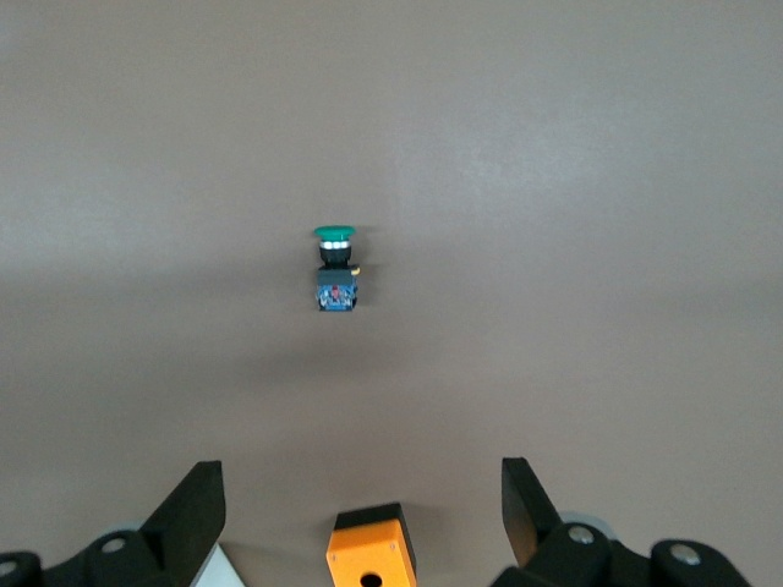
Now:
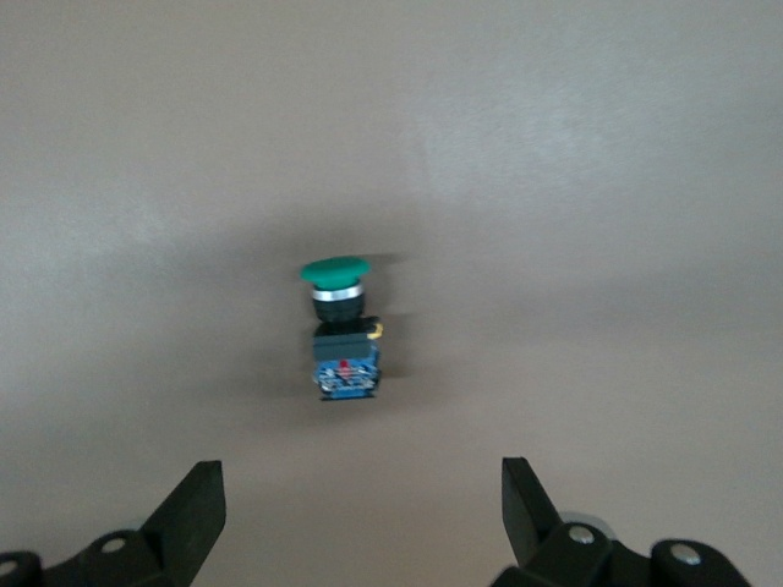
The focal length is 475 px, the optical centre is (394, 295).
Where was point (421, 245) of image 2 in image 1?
[388, 222]
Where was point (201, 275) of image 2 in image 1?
[251, 230]
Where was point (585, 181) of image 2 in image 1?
[489, 190]
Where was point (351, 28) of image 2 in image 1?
[356, 90]
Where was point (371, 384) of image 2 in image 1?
[350, 302]
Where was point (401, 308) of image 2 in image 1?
[375, 261]
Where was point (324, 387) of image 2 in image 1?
[322, 302]
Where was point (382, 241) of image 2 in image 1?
[365, 217]
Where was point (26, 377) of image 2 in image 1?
[130, 288]
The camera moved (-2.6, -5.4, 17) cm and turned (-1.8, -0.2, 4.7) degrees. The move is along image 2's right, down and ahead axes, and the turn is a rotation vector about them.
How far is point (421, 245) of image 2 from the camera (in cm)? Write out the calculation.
In image 1: (388, 222)
Lens distortion: small
Corrected for the turn = (388, 222) rotated by (1.8, 0.2, -4.7) degrees = (383, 207)
Parallax in x = 383 − 421 = -38 px
Pixels from centre = 383 − 394 = -11 px
Depth = (focal length × move right − pixels from centre × move ahead) ÷ parallax = (475 × (-2.6) − (-11) × 17) ÷ (-38) = (-1235 − (-187)) ÷ (-38) = -1048 ÷ (-38) = 27.6 cm
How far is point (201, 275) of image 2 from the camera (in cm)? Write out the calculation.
In image 1: (251, 230)
Lens distortion: small
Corrected for the turn = (251, 230) rotated by (1.8, 0.2, -4.7) degrees = (247, 227)
Parallax in y = 227 − 275 = -48 px
Pixels from centre = 227 − 295 = -68 px
Depth = (focal length × move down − pixels from centre × move ahead) ÷ parallax = (475 × (-5.4) − (-68) × 17) ÷ (-48) = (-2565 − (-1156)) ÷ (-48) = -1409 ÷ (-48) = 29.4 cm
